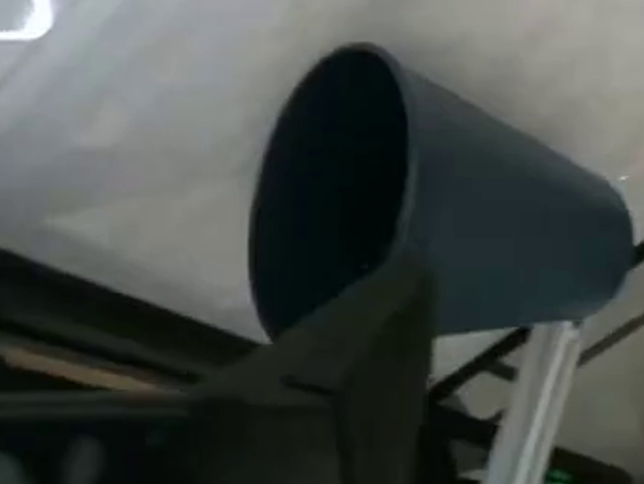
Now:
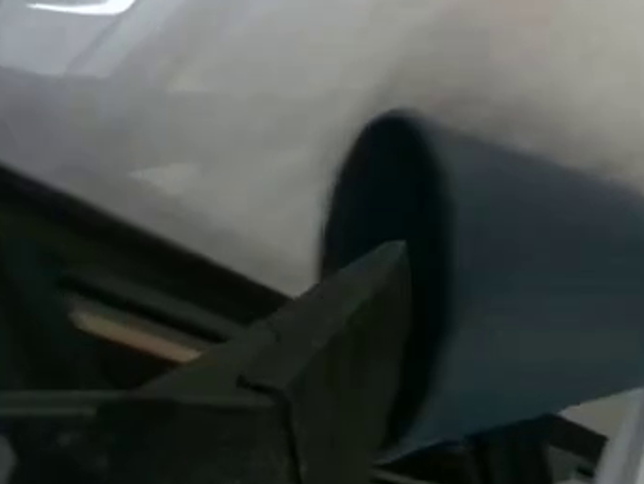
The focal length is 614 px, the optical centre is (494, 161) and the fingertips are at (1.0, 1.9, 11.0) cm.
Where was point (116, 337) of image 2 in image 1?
[41, 368]
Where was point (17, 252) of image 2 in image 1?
out of view
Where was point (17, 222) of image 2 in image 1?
out of view
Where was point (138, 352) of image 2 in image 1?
[65, 380]
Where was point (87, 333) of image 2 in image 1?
[13, 366]
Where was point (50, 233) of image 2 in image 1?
out of view
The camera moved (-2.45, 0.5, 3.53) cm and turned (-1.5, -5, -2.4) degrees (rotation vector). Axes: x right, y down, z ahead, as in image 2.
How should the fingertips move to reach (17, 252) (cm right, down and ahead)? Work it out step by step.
Same point in image 1: out of view, so can't triangulate
Depth by eye ~ 17.8 cm
Right of the camera ~ -14.0 cm
Down from the camera ~ 2.7 cm
Offset = (right, down, depth) - fingertips = (-14.0, 2.7, 17.8) - (1.0, 1.9, 11.0) = (-15.0, 0.8, 6.8) cm
Is that point where the fingertips would close? no
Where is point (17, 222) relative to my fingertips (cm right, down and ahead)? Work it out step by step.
Same point in image 1: out of view, so can't triangulate
Depth by eye ~ 17.3 cm
Right of the camera ~ -13.6 cm
Down from the camera ~ 1.7 cm
Offset = (right, down, depth) - fingertips = (-13.6, 1.7, 17.3) - (1.0, 1.9, 11.0) = (-14.6, -0.2, 6.3) cm
Is that point where the fingertips would close? no
